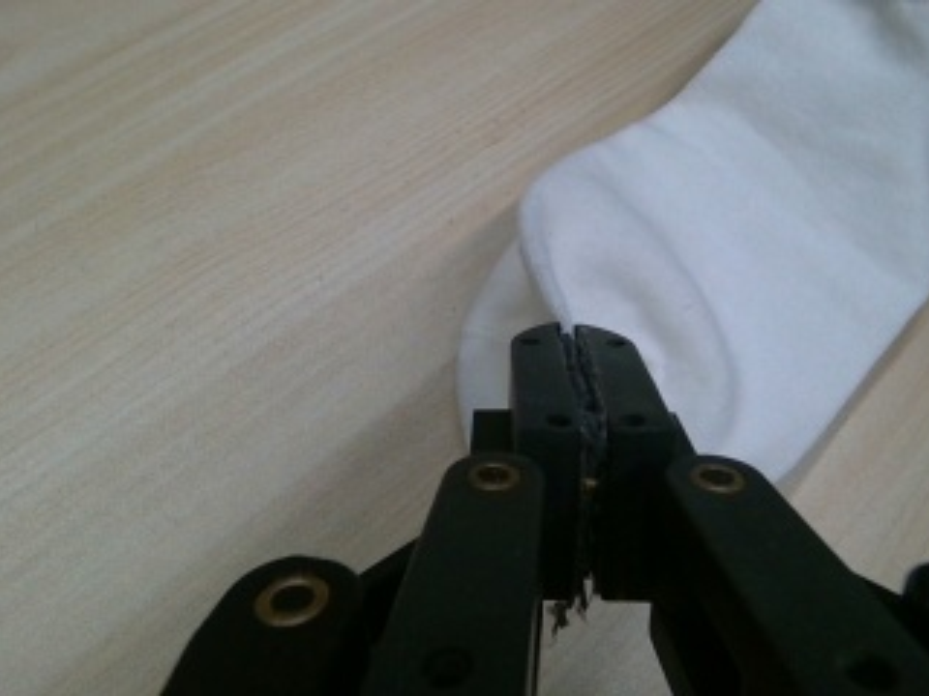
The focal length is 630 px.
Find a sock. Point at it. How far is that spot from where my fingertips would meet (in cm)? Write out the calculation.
Where the fingertips would meet: at (571, 384), depth ~ 11.2 cm
Sock: at (741, 236), depth ~ 15.4 cm
Ahead = object depth - fingertip depth = 15.4 - 11.2 = 4.2 cm
Right of the fingertips ~ 4.6 cm
Down from the fingertips ~ -3.4 cm
Total distance = sqrt(ahead**2 + right**2 + down**2) = sqrt(4.2**2 + 4.6**2 + (-3.4)**2) = 7.1 cm
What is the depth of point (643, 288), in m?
0.127
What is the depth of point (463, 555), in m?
0.058
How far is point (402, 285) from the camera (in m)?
0.144
